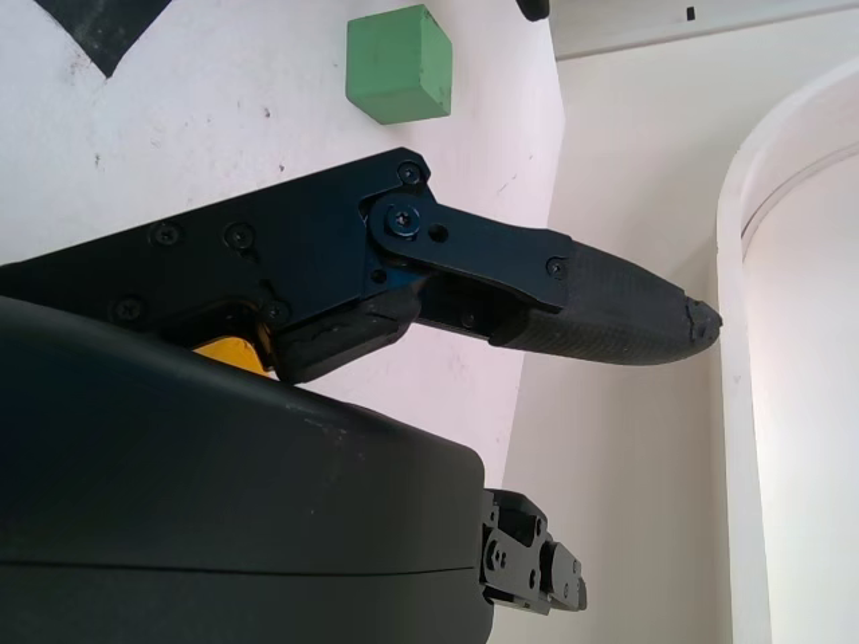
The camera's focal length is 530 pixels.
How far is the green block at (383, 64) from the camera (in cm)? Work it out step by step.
Physical size ~ 6.0 cm
Edges: (346, 64), (451, 64)
Size in the image = 451 - 346 = 105 px
Depth = focal length * physical size / size in the image = 530 * 6.0 / 105 = 30.3 cm
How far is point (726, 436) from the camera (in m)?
0.612
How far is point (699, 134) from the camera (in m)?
1.037
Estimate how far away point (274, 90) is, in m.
0.246
